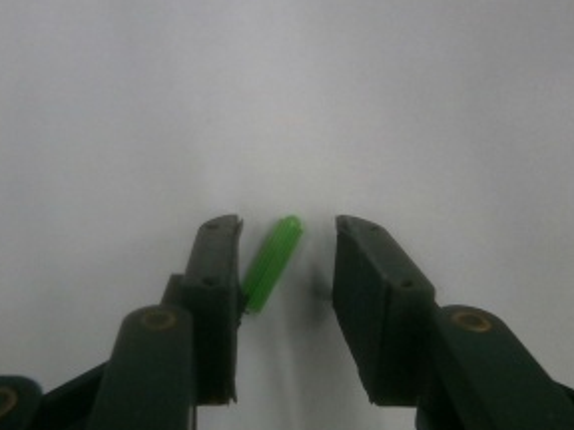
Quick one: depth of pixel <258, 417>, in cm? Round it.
11
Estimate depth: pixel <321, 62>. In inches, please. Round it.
5
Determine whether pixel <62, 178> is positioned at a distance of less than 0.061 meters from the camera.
no
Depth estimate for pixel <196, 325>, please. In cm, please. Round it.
7
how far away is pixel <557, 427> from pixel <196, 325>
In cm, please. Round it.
5
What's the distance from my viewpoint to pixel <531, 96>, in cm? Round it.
12
